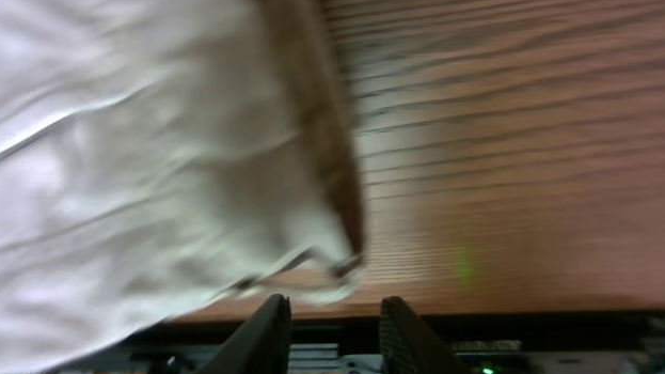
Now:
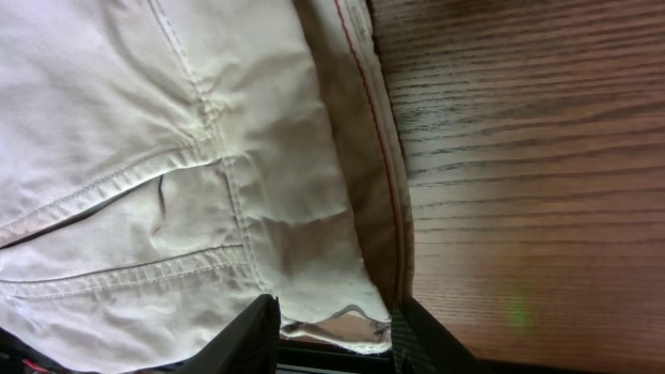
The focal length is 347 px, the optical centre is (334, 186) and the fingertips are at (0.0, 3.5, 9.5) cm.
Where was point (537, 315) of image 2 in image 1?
[478, 264]
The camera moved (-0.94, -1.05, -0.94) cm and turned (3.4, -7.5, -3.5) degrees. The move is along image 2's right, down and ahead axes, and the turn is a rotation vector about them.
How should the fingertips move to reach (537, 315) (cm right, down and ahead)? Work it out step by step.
In image 1: (478, 264)
Lens distortion: small, but the point shifts too little to triangulate reliably
Estimated depth ≈ 20.0 cm
Right of the camera ≈ 11.9 cm
Down from the camera ≈ 7.5 cm
Offset = (right, down, depth) - fingertips = (11.9, 7.5, 20.0) - (0.0, 3.5, 9.5) = (11.9, 4.0, 10.5) cm
Would the fingertips close on that exact spot? no
